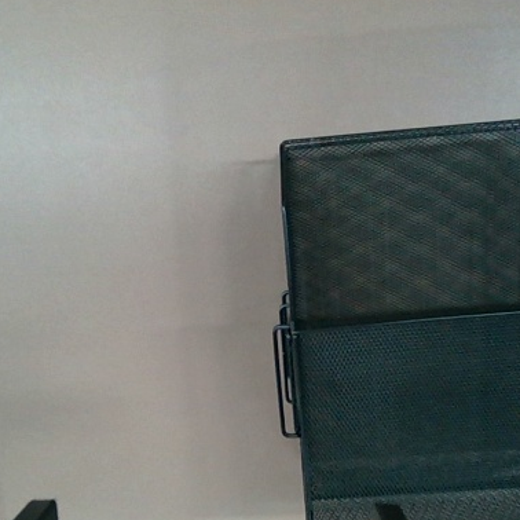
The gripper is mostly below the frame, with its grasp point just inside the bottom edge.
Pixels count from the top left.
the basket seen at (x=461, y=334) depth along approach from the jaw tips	14.1 in
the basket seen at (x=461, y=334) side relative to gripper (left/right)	right
